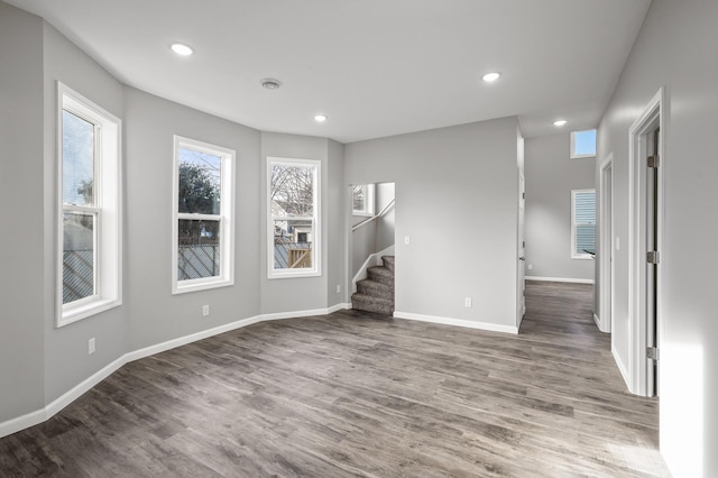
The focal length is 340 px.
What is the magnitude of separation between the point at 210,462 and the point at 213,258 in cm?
283

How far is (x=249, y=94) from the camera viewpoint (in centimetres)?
353

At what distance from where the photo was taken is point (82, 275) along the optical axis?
293 cm

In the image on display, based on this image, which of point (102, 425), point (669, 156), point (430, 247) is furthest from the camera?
point (430, 247)

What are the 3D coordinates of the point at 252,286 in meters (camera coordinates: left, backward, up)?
(1.49, -4.75, -0.67)

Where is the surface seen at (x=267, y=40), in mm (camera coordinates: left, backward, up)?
(685, -2529, 1484)

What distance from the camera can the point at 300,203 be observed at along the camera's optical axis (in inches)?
205

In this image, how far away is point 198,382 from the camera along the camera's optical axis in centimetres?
295

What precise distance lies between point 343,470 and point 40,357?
220cm

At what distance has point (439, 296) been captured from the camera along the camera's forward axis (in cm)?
473

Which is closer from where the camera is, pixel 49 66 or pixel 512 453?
pixel 512 453

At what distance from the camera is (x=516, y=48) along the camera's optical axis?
2.63m

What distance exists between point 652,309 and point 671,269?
1019 millimetres

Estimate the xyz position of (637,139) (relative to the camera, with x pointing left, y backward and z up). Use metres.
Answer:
(-2.12, -2.57, 0.76)

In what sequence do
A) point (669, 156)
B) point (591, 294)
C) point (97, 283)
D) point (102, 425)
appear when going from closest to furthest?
point (669, 156)
point (102, 425)
point (97, 283)
point (591, 294)

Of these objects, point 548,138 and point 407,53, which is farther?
point 548,138

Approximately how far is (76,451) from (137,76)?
9.85 ft

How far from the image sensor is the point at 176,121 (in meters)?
3.77

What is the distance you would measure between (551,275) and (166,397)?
8.44 metres

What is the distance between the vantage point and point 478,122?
4.43 m

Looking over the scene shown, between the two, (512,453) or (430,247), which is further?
(430,247)

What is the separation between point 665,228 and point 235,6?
113 inches

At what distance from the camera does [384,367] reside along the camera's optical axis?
3236mm
